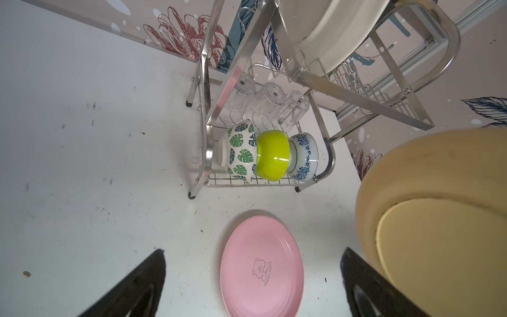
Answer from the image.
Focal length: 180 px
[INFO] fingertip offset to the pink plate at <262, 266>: 0.02 m right, 0.28 m down and 0.18 m forward
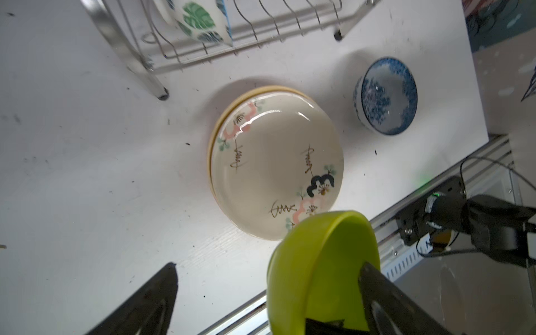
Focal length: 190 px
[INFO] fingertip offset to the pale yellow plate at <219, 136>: 0.06 m left, 0.01 m up and 0.17 m forward
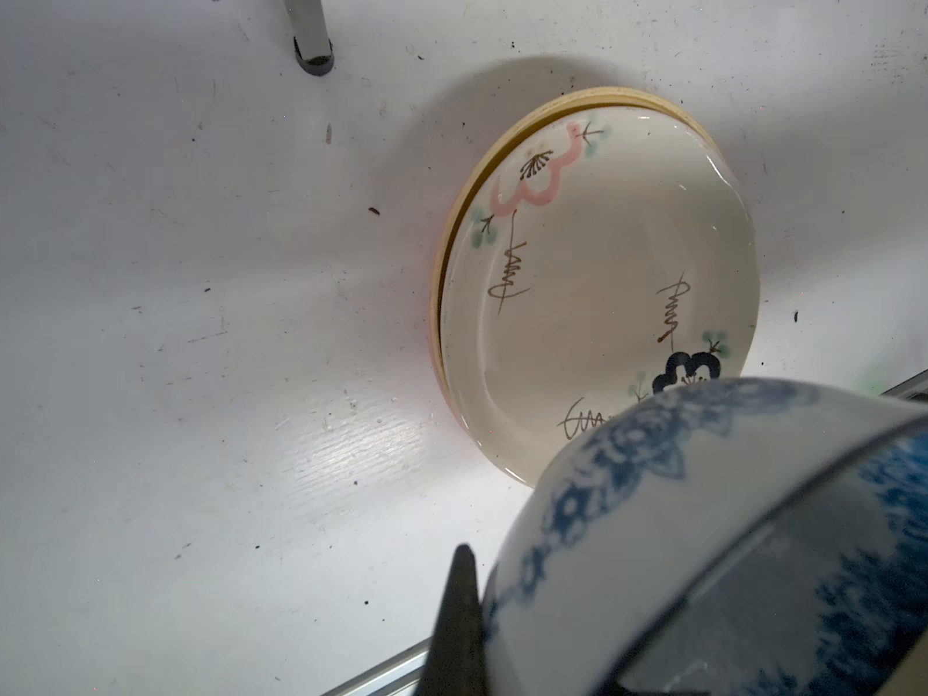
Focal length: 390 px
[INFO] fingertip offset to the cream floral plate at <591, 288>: 0.06 m right, 0.01 m up and 0.15 m forward
